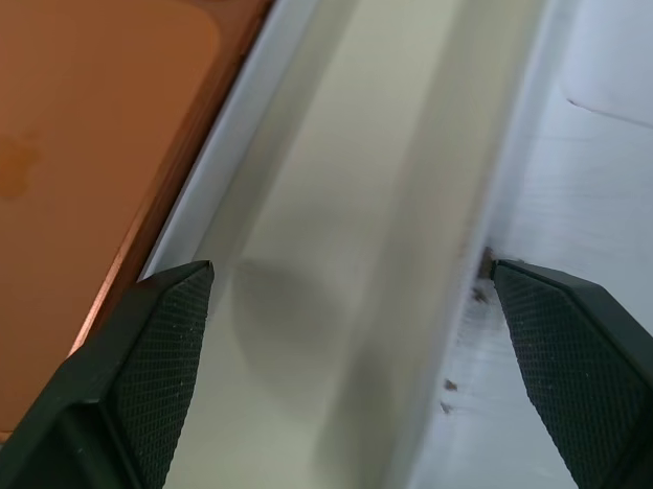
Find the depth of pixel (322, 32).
~12.2 centimetres

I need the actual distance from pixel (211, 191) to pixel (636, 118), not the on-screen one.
~11.8 centimetres

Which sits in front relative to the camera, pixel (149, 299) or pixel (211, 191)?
pixel (149, 299)

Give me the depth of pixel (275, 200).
~11.3 centimetres

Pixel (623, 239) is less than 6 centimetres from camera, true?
no

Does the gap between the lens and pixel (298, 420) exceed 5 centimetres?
yes

